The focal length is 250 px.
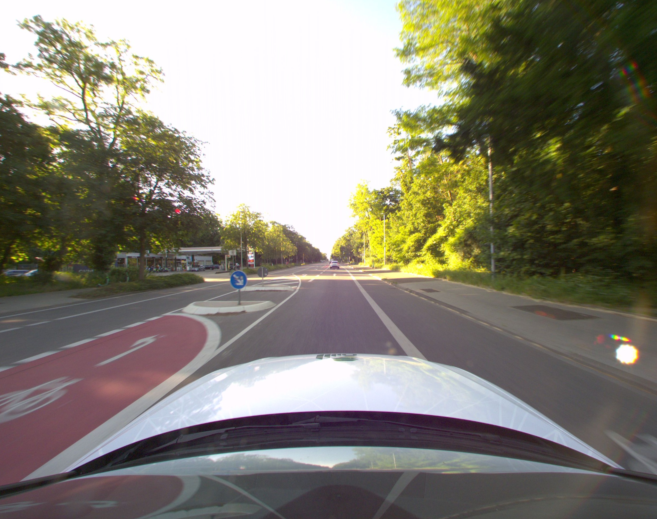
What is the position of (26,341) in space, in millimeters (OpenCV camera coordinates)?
(-6330, 1696, 5380)

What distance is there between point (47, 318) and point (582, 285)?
16.3 m

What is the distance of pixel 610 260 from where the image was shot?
7779 millimetres

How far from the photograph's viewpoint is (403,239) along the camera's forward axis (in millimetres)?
30724

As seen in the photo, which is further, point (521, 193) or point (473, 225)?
point (473, 225)

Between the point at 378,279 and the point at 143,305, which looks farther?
the point at 378,279

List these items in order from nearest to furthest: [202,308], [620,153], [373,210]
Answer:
[620,153], [202,308], [373,210]

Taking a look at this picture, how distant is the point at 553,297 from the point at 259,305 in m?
9.22

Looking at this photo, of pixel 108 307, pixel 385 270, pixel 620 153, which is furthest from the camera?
pixel 385 270

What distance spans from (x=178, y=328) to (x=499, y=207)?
460 inches

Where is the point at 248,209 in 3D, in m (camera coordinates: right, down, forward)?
(-11.68, -7.21, 36.87)

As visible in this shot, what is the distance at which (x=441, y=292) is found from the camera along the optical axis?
1068 centimetres

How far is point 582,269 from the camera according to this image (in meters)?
8.35

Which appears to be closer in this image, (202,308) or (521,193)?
(202,308)

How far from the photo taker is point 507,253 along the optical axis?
400 inches

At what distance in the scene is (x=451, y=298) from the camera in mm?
8879

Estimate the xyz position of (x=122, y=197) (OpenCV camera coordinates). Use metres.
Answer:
(-11.52, -3.46, 14.27)

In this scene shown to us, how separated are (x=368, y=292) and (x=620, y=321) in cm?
795

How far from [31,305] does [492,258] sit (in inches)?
829

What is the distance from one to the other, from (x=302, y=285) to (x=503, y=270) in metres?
10.8

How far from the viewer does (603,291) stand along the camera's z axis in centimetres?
671

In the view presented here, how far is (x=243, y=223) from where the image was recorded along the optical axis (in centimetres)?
3512

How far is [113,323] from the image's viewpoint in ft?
22.1
